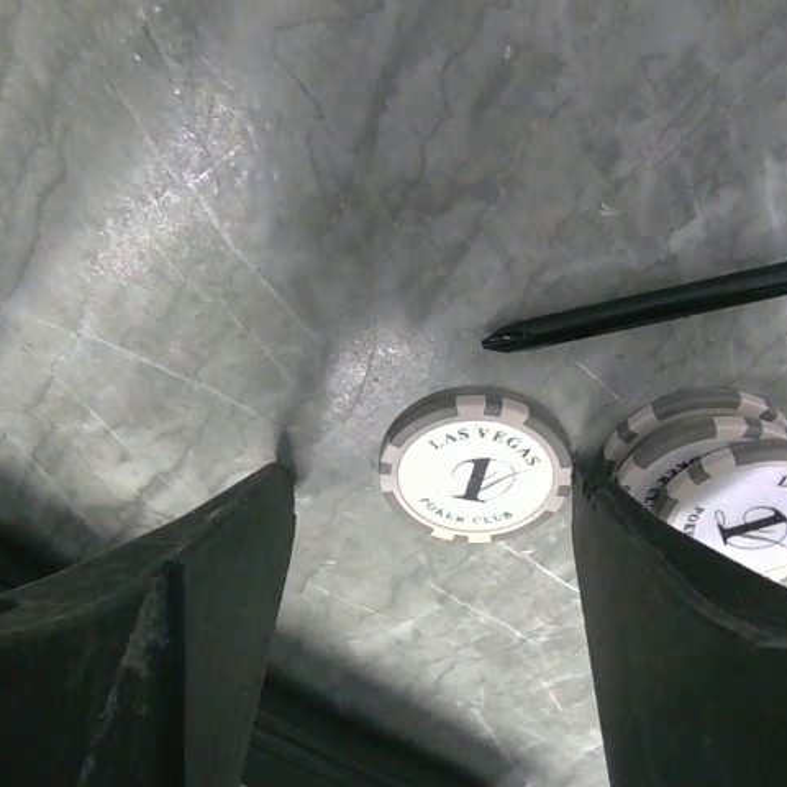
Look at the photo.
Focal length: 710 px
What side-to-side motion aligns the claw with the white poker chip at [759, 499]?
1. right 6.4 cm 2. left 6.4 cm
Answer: 1.
